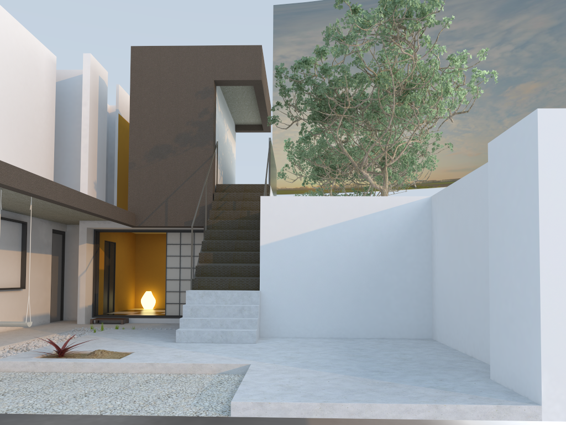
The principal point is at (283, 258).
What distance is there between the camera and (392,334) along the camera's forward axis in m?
7.68

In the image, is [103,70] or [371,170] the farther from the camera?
[371,170]

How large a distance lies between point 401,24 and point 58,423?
7.57 meters

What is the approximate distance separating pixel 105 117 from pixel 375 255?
24.3ft

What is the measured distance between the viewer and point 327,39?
725 cm

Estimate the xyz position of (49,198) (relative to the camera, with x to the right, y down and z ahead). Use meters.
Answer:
(-3.14, -0.80, 6.56)

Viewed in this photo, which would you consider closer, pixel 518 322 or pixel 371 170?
pixel 518 322

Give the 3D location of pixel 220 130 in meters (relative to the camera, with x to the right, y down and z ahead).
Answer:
(-1.41, -2.88, 10.95)

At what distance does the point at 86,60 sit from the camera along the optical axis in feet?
34.5

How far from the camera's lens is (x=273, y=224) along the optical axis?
780cm

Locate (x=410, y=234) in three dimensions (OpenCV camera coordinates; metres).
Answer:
(2.02, -0.38, 7.73)

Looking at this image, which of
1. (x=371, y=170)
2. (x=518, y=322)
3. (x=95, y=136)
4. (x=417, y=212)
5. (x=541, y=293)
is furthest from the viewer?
(x=371, y=170)

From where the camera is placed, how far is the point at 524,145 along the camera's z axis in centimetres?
393

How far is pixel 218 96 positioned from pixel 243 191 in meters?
2.23

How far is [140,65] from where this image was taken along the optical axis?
33.3 feet

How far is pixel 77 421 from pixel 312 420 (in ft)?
9.04

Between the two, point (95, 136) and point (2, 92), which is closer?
point (2, 92)

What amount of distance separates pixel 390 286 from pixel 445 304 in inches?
38.4

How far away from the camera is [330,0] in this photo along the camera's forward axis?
22.2 metres

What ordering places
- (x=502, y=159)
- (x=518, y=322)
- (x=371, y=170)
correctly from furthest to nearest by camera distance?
(x=371, y=170) → (x=502, y=159) → (x=518, y=322)

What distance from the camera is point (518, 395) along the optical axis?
3.94 meters

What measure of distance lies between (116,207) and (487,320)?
6.61 m

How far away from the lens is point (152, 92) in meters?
10.1
